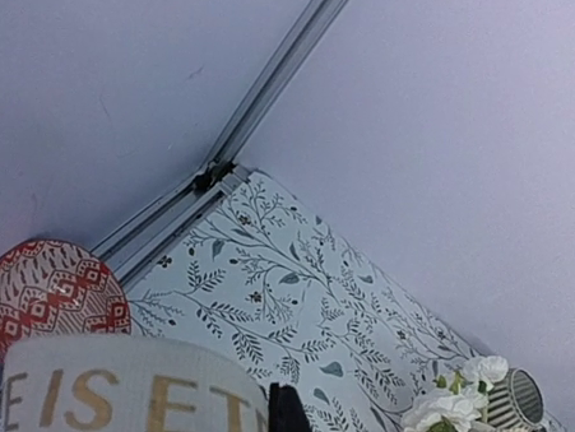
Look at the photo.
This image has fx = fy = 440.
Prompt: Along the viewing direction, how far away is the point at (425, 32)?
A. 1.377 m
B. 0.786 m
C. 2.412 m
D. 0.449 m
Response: D.

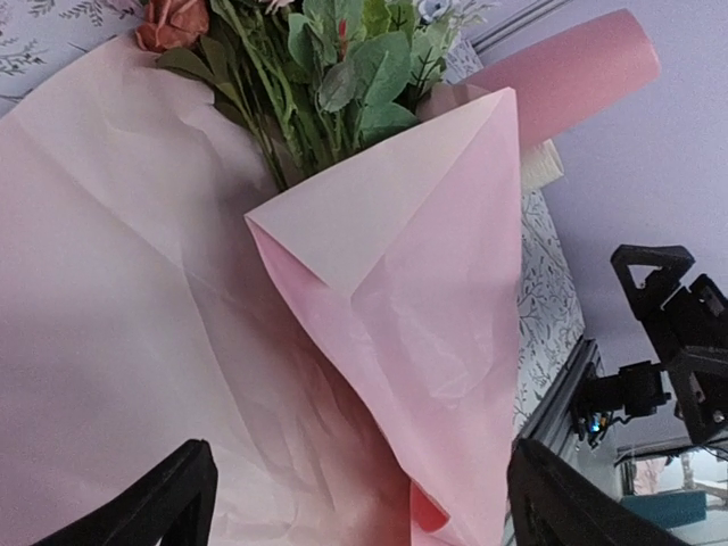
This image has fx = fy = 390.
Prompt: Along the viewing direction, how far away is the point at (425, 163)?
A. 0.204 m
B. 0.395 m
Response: A.

